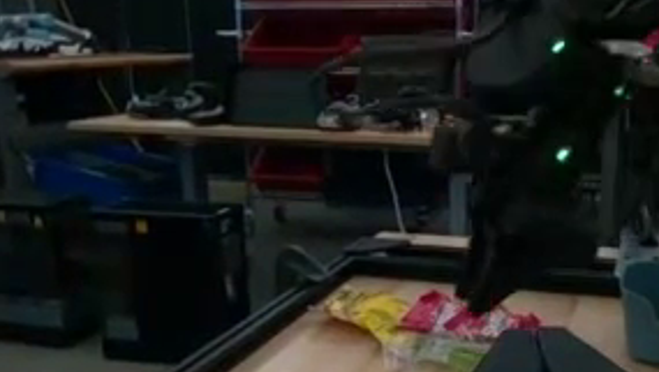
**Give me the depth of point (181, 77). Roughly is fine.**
409 cm

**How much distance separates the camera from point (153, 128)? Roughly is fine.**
296 cm

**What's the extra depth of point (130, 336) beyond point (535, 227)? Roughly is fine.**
224 cm

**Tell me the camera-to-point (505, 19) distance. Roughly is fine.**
48 cm

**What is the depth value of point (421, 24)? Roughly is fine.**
363 cm

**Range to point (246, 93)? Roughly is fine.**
297 cm

